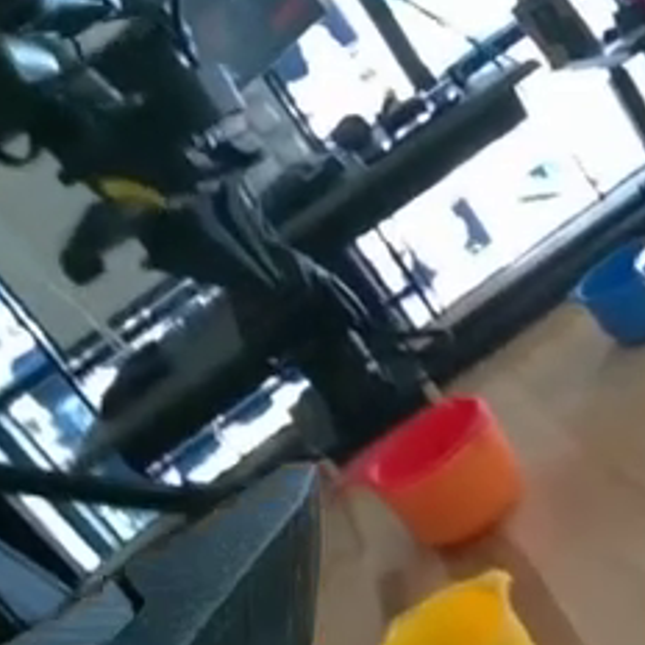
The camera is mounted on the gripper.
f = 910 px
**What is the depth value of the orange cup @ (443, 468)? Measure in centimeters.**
50.7

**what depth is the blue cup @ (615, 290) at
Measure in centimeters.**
65.5

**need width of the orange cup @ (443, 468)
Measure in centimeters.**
7.7

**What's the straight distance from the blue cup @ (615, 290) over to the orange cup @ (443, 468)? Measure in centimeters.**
22.3

